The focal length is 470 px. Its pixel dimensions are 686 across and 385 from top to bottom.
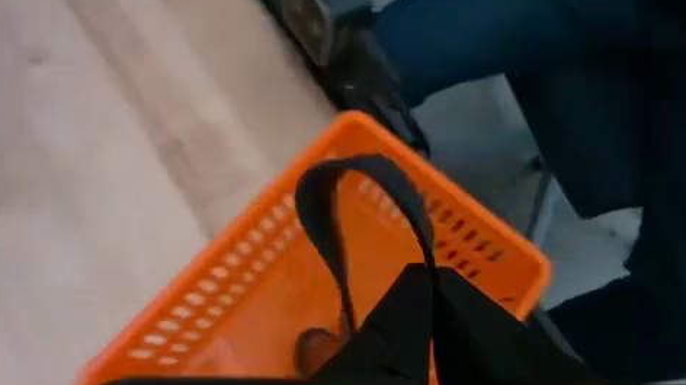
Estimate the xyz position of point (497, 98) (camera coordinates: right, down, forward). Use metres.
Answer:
(0.391, -0.238, 1.162)

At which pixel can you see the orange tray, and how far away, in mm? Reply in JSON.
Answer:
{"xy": [260, 330], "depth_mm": 246}

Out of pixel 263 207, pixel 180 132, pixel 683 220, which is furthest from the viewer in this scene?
pixel 683 220

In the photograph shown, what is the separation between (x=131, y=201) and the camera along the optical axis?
0.917ft

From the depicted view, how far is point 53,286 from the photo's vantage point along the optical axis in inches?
10.09

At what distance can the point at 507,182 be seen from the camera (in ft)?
3.505

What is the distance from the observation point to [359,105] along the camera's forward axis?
308 millimetres

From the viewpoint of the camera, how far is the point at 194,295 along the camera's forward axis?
0.206 m

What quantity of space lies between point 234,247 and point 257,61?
164 millimetres

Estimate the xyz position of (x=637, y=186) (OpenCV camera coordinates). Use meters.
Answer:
(0.372, -0.008, 0.563)

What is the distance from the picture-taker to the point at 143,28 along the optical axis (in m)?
0.331

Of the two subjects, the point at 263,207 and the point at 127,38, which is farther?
the point at 127,38

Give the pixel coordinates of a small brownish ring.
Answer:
(311, 352)

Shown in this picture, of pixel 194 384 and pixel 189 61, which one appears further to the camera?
pixel 189 61

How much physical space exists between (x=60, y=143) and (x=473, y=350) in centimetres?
29.5

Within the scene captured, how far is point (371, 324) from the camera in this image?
75 millimetres

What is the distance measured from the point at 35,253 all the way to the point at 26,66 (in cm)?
12.6

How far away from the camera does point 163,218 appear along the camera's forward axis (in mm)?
277

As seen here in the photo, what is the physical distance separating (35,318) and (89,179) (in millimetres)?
80
